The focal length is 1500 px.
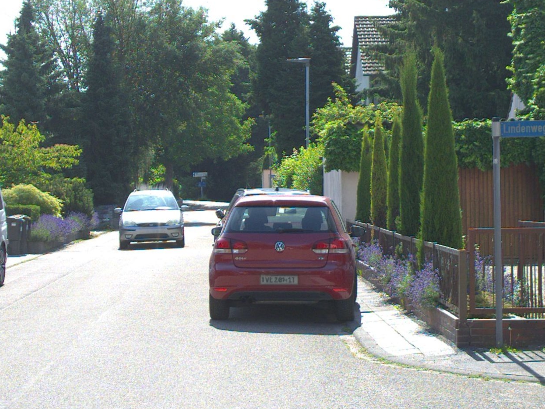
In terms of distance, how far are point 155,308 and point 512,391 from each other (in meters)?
8.28

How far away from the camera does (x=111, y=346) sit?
14.8 m

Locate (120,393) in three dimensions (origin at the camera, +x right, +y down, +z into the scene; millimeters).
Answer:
(-1155, 1425, 11344)

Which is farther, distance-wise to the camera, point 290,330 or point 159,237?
point 159,237

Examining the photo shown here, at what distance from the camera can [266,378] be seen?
1250cm

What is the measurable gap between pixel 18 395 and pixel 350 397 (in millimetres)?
2531

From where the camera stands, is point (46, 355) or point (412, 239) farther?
point (412, 239)

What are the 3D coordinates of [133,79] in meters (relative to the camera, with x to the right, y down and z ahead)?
(-5.96, -5.30, 64.01)

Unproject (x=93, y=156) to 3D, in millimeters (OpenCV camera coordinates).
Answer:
(-7211, -1889, 60071)

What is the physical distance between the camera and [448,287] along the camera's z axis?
52.7 ft

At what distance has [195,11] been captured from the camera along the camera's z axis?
66.9 metres

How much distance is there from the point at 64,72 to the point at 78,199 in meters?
16.6

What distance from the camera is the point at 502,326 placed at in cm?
1430

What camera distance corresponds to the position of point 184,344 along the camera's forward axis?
15.0 m

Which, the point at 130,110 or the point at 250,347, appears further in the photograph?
the point at 130,110

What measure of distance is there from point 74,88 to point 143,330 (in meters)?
46.1

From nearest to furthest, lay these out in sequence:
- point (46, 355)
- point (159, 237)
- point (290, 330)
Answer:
point (46, 355)
point (290, 330)
point (159, 237)

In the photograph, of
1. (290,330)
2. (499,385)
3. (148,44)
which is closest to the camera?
(499,385)

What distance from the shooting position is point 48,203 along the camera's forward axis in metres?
42.1

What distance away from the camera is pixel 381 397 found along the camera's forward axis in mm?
11314

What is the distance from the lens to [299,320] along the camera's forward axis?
59.3 feet

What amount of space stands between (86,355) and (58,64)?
48.6 m

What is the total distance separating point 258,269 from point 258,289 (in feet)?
0.74
